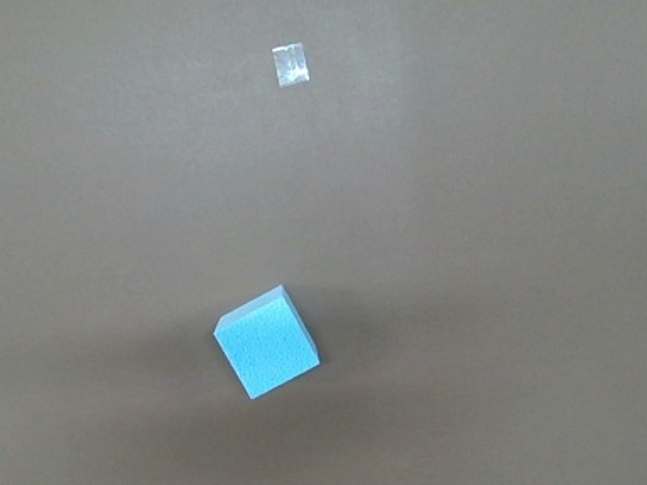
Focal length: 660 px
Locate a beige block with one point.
not in frame
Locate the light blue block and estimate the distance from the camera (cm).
(267,345), 50 cm
